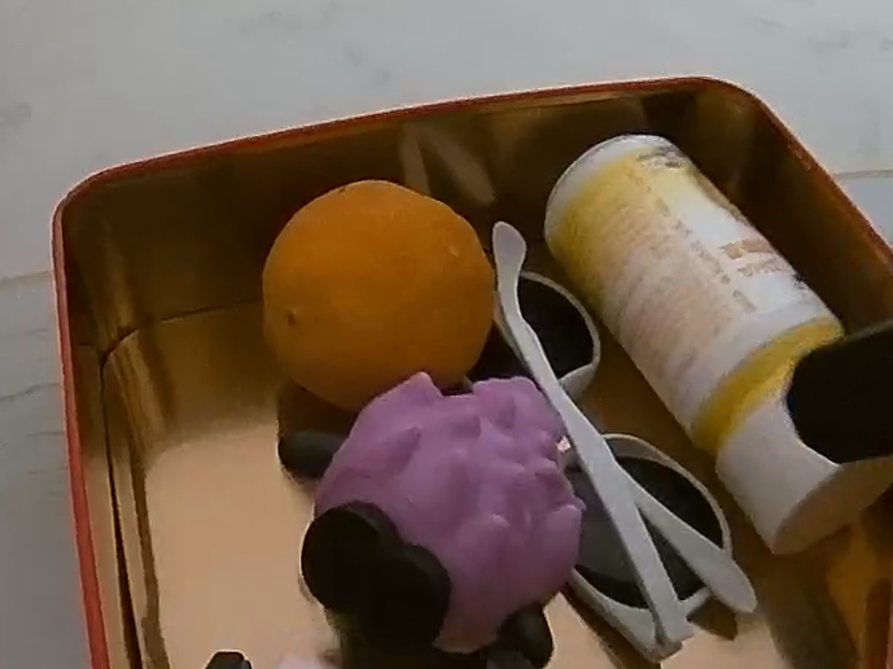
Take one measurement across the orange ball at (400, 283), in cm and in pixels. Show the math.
True size ~ 5.2 cm
Edge pixels: (265, 320), (489, 260)
Apparent size = sqrt((489 - 265)**2 + (320 - 260)**2) = 232 px
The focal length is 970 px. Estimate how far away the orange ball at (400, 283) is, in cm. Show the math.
Depth = focal length * true size / apparent size = 970 * 5.2 / 232 = 21.7 cm
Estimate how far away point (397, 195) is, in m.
0.213
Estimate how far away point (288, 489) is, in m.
0.232
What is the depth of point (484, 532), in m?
0.172
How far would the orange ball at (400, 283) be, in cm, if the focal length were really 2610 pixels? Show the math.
Depth = focal length * true size / apparent size = 2610 * 5.2 / 232 = 58.5 cm
